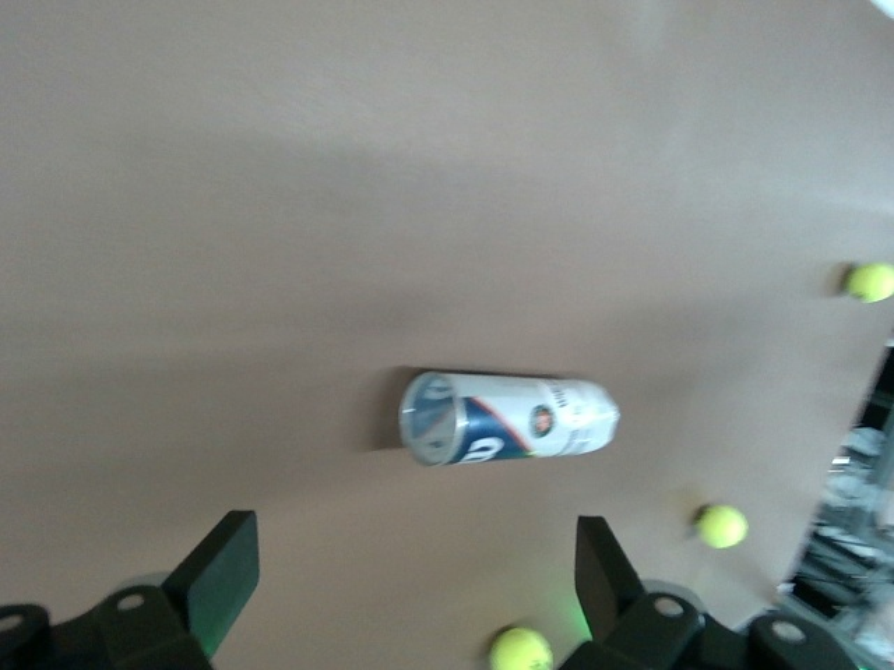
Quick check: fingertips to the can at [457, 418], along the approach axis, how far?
around 24.5 cm
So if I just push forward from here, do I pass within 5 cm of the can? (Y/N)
Y
